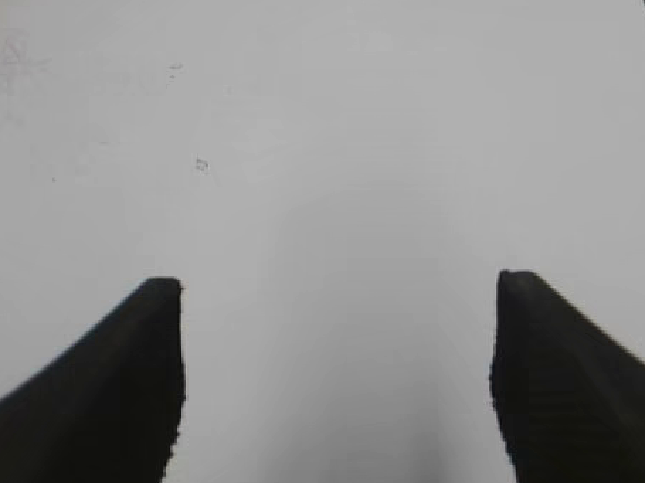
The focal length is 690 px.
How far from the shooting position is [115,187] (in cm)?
40.6

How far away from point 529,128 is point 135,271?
264mm

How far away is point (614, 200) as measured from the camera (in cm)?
42.5

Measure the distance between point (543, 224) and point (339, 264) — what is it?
127 millimetres

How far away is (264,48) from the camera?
1.561ft

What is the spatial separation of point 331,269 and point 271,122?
0.113m

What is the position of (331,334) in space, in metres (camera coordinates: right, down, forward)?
(0.005, 0.048, 0.367)

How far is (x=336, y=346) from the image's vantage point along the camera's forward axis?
0.364 meters

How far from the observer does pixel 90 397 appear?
0.275 feet

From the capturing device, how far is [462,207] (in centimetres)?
41.5

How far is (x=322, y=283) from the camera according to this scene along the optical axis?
0.382 m

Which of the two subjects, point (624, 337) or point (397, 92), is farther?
point (397, 92)

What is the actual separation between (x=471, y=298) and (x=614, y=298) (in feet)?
0.268

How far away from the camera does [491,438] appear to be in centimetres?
34.4

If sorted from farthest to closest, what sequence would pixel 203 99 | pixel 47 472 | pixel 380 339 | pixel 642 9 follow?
1. pixel 642 9
2. pixel 203 99
3. pixel 380 339
4. pixel 47 472

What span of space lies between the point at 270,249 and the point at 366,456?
12.1cm

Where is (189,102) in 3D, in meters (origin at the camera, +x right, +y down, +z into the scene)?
(-0.086, -0.089, 0.445)

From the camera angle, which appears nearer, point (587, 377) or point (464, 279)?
point (587, 377)

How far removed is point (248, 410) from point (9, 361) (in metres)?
0.117

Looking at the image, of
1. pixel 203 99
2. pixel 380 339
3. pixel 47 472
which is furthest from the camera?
pixel 203 99

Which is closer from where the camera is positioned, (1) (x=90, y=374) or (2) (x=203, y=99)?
(1) (x=90, y=374)

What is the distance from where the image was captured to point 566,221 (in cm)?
41.4

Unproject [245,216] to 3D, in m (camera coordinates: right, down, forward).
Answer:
(-0.044, -0.015, 0.402)
